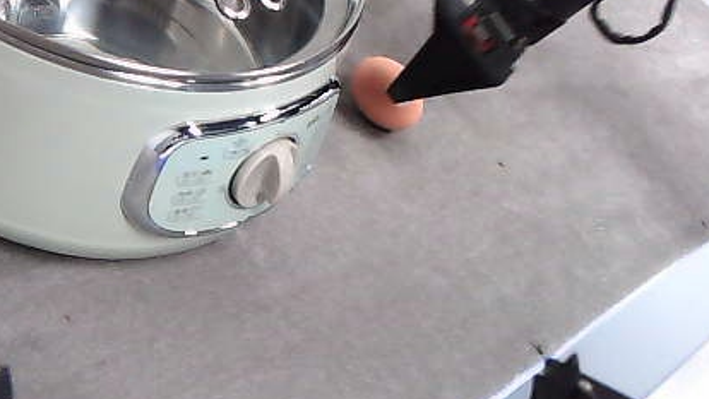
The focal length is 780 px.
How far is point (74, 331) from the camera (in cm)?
37.4
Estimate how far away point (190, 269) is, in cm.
42.1
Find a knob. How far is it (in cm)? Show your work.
Pixel: (266, 175)
Endpoints: (237, 205), (295, 146)
Size in the image = √((295 − 237)² + (205 − 146)²) = 83 px
Real size ≈ 3.8 cm
Distance = focal length × real size ÷ size in the image = 780 × 3.8 ÷ 83 = 35.7 cm
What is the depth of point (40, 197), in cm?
34.0
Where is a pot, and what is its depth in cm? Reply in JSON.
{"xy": [166, 89], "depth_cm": 29.9}
